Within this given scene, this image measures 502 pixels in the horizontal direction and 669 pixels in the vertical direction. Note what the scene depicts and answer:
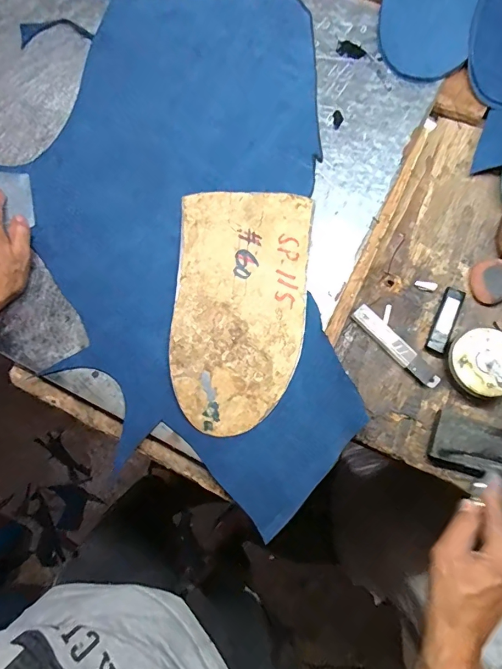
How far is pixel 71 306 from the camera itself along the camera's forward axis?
0.488 meters

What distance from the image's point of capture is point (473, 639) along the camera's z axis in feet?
1.163

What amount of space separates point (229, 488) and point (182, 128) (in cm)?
42.9

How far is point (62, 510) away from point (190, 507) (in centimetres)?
41.5

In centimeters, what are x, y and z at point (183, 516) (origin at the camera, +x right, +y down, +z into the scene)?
(-20.8, 55.8, 128.8)

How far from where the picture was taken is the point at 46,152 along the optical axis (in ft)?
1.758

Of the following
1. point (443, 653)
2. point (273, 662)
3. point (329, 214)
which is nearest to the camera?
point (443, 653)

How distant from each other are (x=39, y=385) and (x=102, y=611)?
0.261 metres

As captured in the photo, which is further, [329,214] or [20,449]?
[20,449]

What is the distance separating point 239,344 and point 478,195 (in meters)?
0.356

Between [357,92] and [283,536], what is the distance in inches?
47.49

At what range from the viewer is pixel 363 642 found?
1.139 meters

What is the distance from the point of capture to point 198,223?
0.500m

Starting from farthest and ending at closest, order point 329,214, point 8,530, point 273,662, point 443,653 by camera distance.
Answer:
point 8,530 > point 273,662 > point 329,214 > point 443,653

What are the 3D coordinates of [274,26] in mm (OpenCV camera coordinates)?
(31, -414, 565)

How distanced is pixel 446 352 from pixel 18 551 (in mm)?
1388

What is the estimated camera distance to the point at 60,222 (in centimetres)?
51.6

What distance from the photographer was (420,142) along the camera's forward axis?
519 mm

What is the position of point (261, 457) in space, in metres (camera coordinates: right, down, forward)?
(0.011, 0.126, 0.431)

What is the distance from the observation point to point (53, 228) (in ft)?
1.686

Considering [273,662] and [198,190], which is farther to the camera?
[273,662]

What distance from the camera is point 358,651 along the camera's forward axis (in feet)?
3.725

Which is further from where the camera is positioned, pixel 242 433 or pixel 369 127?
pixel 369 127
